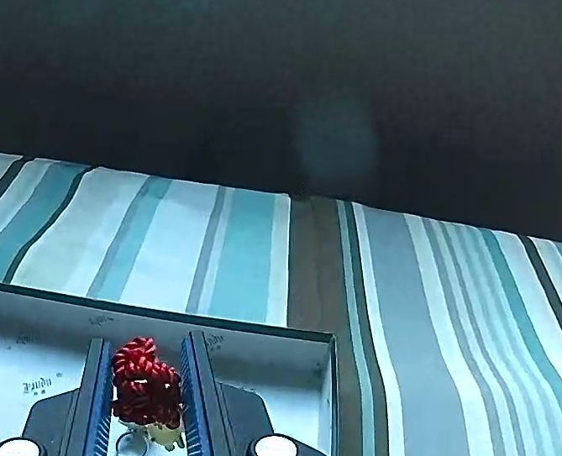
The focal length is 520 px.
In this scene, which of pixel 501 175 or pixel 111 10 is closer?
pixel 111 10

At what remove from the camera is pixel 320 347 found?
31.7 centimetres

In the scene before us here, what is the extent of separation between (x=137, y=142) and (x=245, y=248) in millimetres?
382

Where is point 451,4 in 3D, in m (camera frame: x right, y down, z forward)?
(0.245, -0.291, 0.623)

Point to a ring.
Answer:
[132, 448]

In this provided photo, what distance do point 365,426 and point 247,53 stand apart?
0.519m

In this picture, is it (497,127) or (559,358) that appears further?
(497,127)

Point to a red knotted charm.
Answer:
(141, 380)

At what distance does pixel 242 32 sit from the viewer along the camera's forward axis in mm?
653

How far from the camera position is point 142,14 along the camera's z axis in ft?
2.094

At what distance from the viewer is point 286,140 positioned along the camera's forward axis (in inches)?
29.11

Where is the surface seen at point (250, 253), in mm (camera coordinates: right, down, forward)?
(-26, 21, 440)

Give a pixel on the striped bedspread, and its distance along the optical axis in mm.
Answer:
(518, 335), 408 mm

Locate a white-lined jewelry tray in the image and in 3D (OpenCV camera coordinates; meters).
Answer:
(323,378), at (0.030, 0.094, 0.319)

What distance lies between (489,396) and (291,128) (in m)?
0.492

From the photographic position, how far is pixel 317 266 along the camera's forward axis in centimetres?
44.7

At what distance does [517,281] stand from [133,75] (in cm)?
55.9

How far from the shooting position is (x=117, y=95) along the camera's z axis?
0.704m

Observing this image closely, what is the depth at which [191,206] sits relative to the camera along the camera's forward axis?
48.7cm

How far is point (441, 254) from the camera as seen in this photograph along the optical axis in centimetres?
48.7

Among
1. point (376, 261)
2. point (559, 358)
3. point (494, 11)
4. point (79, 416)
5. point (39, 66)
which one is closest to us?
point (79, 416)
